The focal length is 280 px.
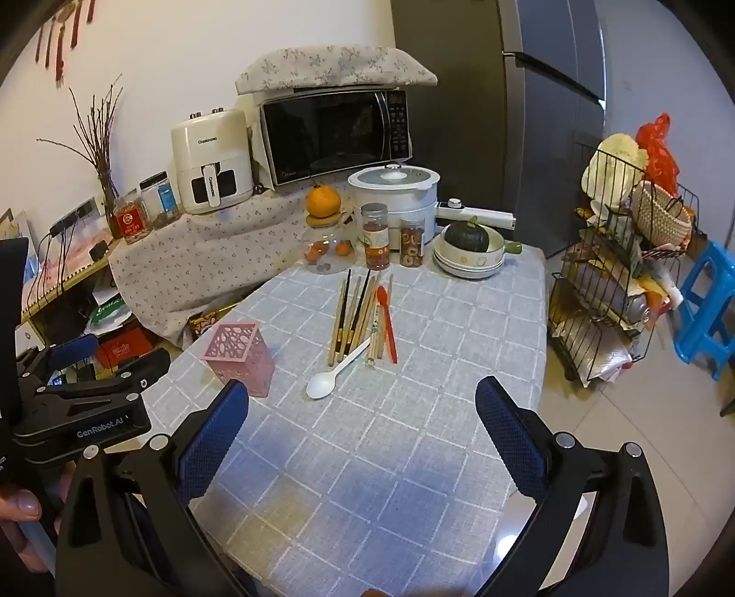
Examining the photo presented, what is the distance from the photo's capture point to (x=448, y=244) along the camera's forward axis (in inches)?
23.30

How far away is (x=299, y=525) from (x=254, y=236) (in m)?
0.769

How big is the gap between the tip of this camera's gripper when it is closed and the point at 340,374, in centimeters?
32.9

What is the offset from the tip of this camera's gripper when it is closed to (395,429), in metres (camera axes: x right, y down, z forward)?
(0.044, 0.136, 0.235)

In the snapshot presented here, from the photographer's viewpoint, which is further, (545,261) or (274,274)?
(274,274)

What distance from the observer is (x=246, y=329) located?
0.413 metres

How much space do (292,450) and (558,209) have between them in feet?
4.013

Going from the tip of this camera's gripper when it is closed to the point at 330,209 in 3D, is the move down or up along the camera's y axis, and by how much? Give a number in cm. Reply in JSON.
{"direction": "up", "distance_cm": 24.7}

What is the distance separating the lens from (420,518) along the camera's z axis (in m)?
0.261

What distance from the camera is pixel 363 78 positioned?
0.613 meters

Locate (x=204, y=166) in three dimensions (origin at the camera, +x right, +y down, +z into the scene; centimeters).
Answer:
(-43.9, -38.2, 62.9)

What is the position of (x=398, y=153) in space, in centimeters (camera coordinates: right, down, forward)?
(11.8, -48.9, 82.4)

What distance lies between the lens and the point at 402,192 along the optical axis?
1.984 ft

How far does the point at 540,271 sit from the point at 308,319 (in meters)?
0.570

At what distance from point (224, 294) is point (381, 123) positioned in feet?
2.372

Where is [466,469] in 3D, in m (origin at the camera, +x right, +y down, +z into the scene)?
(0.134, 0.213, 0.303)

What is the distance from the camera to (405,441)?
0.347m

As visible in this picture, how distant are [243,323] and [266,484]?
0.782ft

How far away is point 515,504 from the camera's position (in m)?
0.397

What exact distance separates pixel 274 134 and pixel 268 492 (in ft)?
2.557

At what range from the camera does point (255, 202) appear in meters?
0.759

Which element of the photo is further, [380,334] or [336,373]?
[380,334]

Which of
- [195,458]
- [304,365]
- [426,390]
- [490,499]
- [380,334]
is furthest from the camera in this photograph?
[380,334]

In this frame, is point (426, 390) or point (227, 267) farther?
point (227, 267)

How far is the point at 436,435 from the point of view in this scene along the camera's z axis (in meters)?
0.349

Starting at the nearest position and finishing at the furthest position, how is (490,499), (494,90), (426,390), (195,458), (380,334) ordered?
(195,458)
(490,499)
(426,390)
(380,334)
(494,90)

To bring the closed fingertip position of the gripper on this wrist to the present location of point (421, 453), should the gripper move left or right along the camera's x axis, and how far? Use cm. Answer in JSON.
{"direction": "right", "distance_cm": 7.6}
